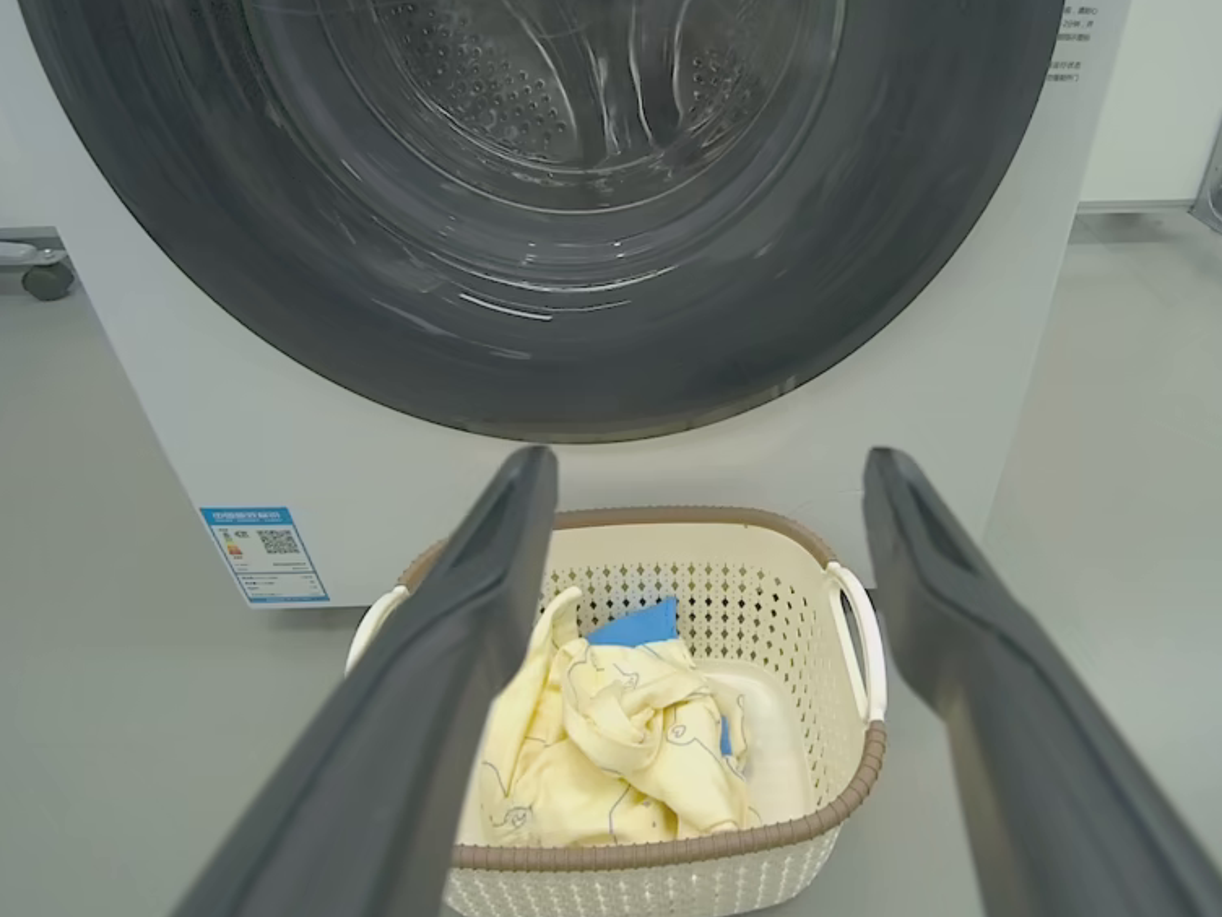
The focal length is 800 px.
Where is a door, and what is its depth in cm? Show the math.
Location: (953, 114)
Edge pixels: (69, 115), (1031, 115)
Size in the image = 1031 - 69 = 962 px
Physical size ~ 45.9 cm
Distance from the camera = focal length * physical size / size in the image = 800 * 45.9 / 962 = 38.2 cm
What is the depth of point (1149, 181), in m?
1.16
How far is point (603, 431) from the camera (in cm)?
48.6
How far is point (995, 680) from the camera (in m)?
0.07
